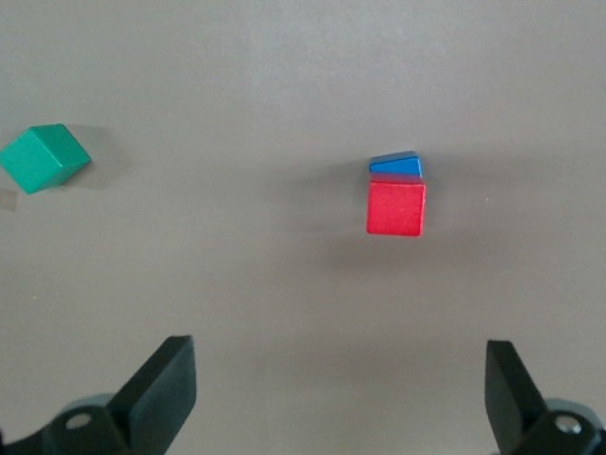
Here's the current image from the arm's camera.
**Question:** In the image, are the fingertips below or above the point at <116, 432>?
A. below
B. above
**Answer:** B

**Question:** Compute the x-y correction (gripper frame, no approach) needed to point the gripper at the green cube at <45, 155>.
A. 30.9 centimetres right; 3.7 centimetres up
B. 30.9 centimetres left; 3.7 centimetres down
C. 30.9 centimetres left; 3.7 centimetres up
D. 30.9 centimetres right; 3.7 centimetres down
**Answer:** C

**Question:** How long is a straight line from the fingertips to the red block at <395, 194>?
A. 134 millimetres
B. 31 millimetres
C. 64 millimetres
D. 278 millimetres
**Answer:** D

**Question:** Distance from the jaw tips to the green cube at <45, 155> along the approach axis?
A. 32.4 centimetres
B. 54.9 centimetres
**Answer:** A

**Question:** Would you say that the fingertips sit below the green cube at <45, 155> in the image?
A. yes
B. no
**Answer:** A

